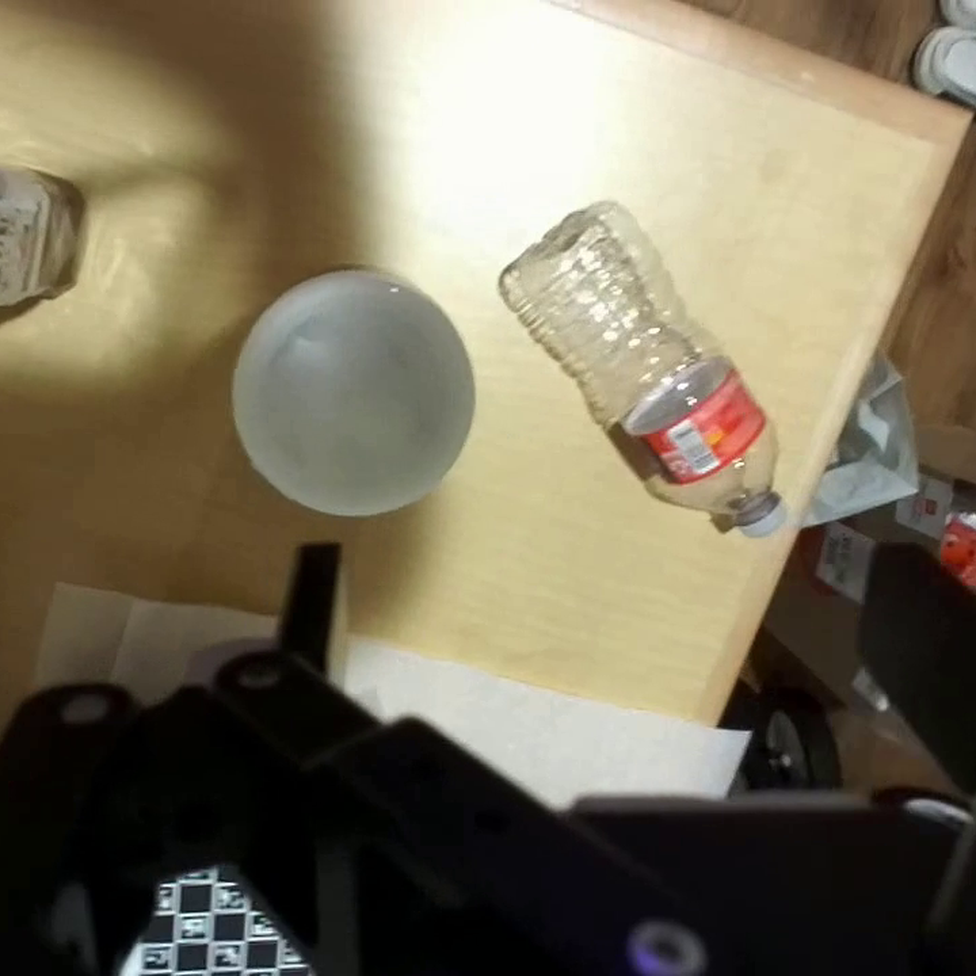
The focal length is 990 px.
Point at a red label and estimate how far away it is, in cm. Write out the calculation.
Pixel: (706, 438)
Edge pixels: (664, 467), (754, 400)
Span in pixels = sqrt((754 - 664)^2 + (467 - 400)^2) = 112 px
Real span: about 6.0 cm
Depth = focal length * real span / span in pixels = 990 * 6.0 / 112 = 53.0 cm
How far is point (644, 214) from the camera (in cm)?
54.2
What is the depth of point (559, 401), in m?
0.566
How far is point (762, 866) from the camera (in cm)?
8.9
